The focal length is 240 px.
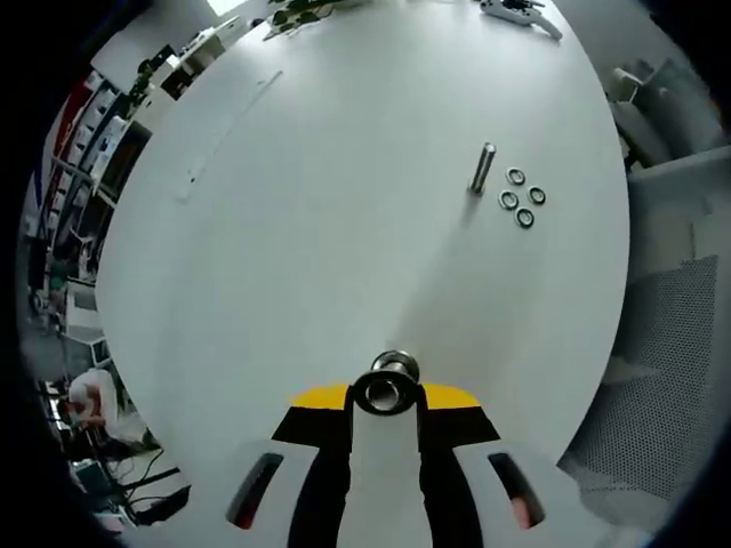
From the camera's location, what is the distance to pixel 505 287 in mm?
180

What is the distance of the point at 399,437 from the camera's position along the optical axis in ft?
0.576

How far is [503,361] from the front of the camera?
17.2 cm

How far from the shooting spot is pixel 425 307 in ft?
0.620

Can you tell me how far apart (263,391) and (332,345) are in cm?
9.4

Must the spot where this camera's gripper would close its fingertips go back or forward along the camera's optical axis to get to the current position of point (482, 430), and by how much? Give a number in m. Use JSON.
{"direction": "back", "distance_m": 0.059}

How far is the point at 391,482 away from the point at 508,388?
13.9 cm

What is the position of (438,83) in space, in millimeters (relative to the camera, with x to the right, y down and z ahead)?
(71, -247, 224)

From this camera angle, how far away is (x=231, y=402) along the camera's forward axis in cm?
20.6

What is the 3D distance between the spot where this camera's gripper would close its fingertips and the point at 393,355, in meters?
0.049

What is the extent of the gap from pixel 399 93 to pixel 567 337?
32.0 cm

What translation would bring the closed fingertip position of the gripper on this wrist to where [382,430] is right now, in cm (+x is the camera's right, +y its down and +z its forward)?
(0.3, 7.9, 5.5)

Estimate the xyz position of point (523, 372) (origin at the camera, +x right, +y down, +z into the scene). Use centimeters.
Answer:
(11.9, 7.8, 16.6)

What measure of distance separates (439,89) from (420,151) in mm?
113

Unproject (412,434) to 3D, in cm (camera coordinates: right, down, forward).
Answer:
(2.6, 13.1, 17.4)

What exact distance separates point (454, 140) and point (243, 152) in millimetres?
269

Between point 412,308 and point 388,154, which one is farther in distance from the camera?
point 388,154

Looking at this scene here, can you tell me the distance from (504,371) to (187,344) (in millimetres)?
354

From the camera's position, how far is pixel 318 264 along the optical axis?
21.0 cm

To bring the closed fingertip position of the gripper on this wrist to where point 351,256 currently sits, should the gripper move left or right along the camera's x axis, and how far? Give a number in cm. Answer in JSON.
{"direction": "left", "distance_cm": 2.4}

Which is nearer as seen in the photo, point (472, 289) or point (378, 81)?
point (472, 289)

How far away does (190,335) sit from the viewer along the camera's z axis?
229 mm

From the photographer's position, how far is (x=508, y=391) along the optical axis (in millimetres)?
166

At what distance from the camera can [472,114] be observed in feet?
0.685

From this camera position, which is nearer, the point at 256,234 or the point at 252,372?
the point at 252,372
